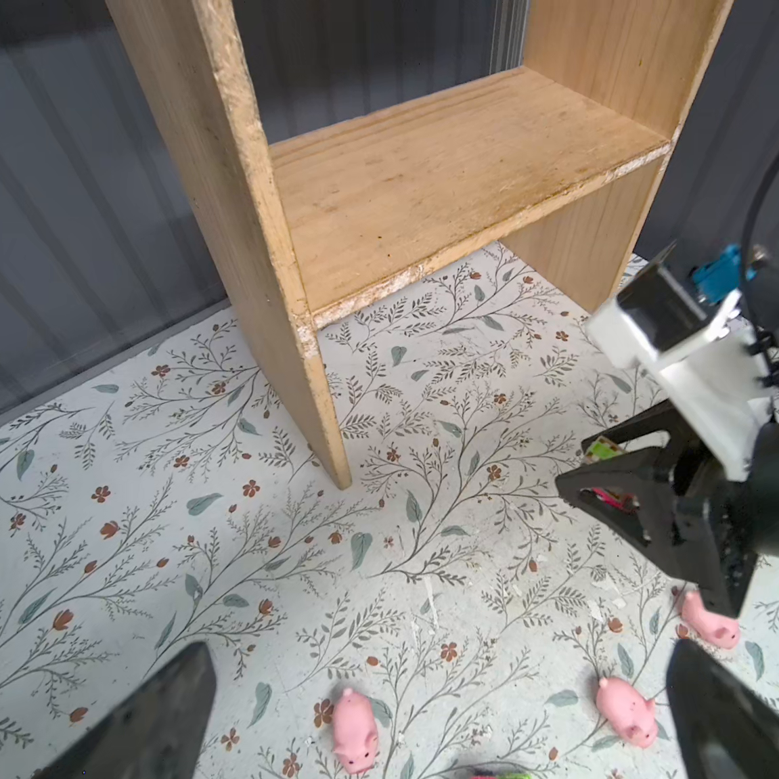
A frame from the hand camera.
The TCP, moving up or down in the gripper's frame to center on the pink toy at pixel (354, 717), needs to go 24.5 cm down.
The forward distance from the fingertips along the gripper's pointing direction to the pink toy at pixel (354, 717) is 13.8 cm.
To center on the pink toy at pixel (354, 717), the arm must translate left.
